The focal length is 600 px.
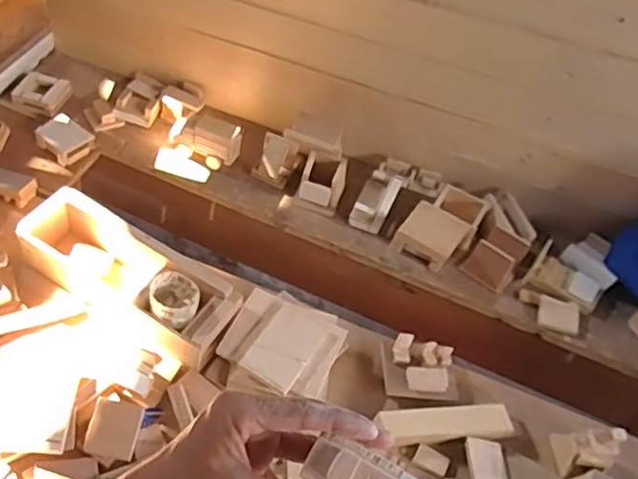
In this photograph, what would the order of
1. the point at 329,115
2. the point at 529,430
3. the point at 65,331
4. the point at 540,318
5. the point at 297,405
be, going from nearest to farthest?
the point at 297,405 → the point at 65,331 → the point at 529,430 → the point at 540,318 → the point at 329,115

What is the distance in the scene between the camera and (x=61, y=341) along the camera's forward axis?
2.470 feet

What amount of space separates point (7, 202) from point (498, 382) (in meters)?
0.786

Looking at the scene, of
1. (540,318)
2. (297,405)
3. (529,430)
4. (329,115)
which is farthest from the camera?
(329,115)

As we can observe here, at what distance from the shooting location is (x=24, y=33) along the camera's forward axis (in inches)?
43.23

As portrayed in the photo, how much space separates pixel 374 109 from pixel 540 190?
281 millimetres

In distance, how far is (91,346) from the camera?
76.3 centimetres

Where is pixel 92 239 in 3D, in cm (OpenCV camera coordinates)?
(-35.2, -0.1, 87.9)

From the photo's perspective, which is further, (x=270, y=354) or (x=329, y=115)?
(x=329, y=115)

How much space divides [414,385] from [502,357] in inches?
15.58

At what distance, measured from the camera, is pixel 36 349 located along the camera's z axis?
0.735 meters

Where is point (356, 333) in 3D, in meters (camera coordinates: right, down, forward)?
(0.045, 0.136, 0.870)

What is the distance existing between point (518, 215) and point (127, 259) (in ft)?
1.972

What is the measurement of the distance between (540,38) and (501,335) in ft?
1.627

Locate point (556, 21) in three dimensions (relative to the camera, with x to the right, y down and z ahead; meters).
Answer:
(0.284, -0.271, 0.882)

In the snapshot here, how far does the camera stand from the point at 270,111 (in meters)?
1.154

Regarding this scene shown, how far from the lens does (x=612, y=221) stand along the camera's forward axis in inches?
40.08

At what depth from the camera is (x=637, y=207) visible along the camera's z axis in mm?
1000

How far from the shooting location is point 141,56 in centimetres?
108.0

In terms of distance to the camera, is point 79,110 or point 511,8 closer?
point 511,8

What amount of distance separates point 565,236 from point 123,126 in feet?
2.421

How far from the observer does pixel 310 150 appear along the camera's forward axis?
0.996 metres

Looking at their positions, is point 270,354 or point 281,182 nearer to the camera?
point 270,354
